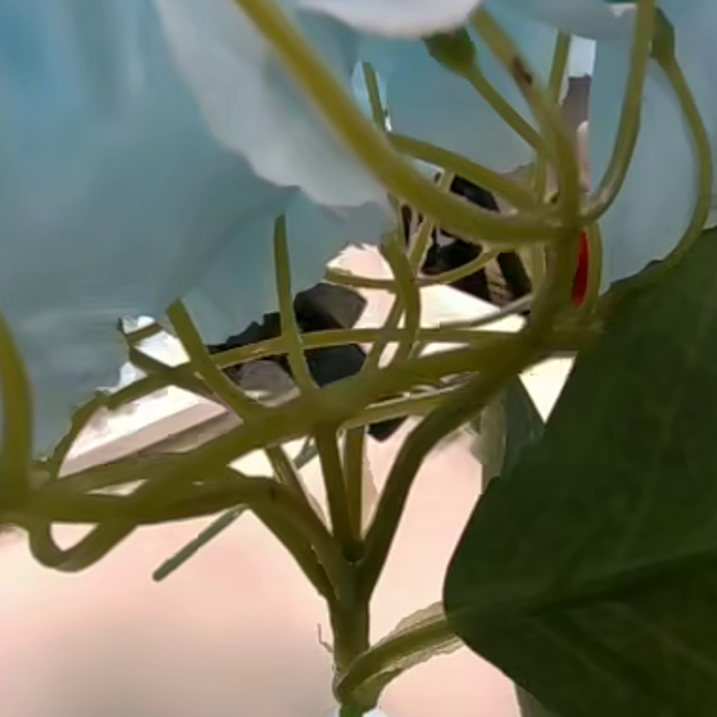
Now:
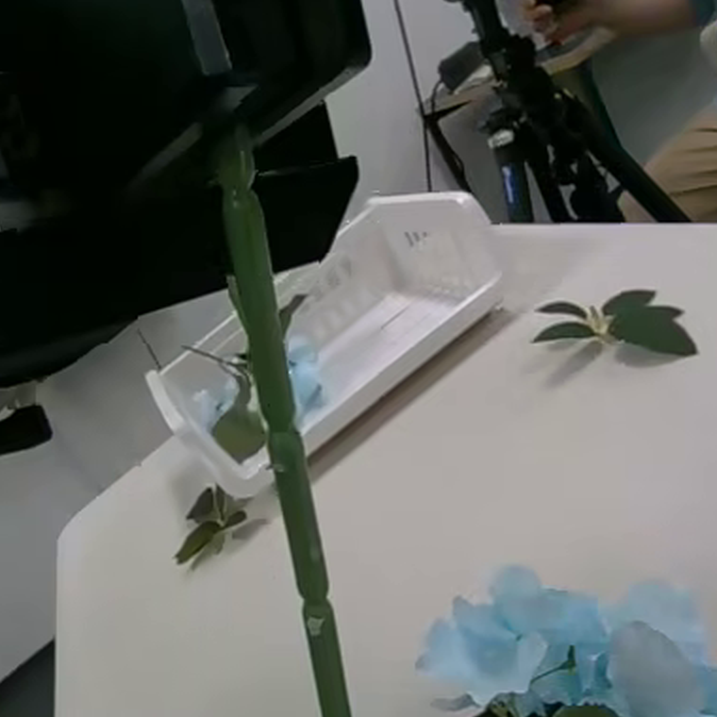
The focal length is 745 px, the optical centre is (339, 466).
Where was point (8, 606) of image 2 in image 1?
out of view
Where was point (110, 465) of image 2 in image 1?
out of view
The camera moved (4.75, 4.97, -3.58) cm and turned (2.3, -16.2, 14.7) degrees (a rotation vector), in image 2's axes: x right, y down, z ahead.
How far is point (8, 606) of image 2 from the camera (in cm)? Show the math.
Same point in image 1: out of view, so can't triangulate
Depth ≈ 244.7 cm
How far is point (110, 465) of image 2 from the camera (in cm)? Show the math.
Same point in image 1: out of view, so can't triangulate
Depth ≈ 236.9 cm
